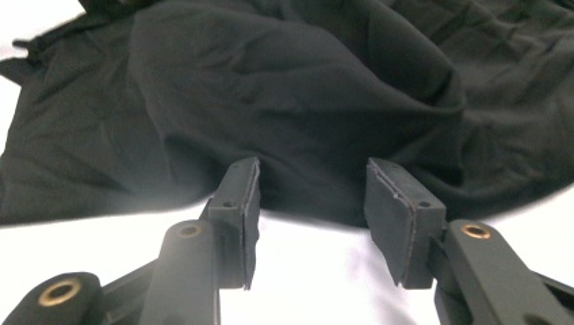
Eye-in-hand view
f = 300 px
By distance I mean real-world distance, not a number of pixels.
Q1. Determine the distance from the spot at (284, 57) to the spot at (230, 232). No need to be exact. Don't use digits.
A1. eight centimetres

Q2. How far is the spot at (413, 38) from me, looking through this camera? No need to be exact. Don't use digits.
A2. eleven centimetres

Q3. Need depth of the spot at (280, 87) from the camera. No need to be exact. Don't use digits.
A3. eleven centimetres

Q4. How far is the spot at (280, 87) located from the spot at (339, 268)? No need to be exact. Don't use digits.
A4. seven centimetres

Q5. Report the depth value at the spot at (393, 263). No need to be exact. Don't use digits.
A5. eight centimetres

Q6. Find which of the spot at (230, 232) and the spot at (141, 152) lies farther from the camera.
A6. the spot at (141, 152)

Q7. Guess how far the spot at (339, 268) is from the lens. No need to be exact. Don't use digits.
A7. eleven centimetres

